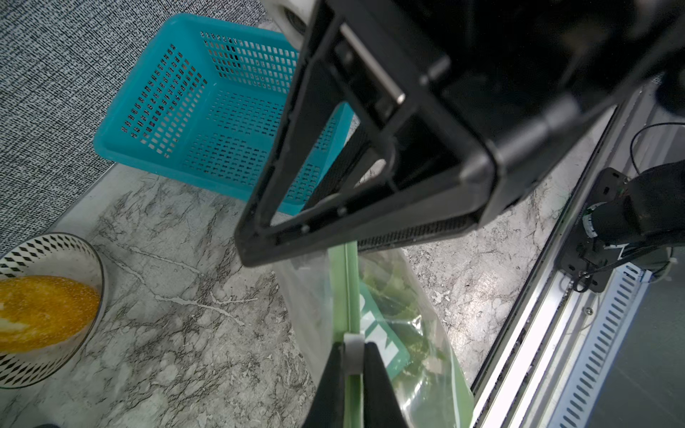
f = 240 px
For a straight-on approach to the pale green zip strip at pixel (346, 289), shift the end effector one millimetre left and twenty-three millimetres up.
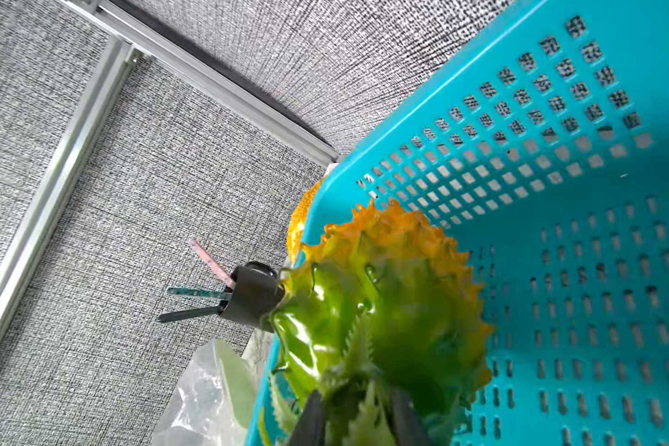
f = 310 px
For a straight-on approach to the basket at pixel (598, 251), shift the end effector one hundred twenty-eight millimetres right and five millimetres up.
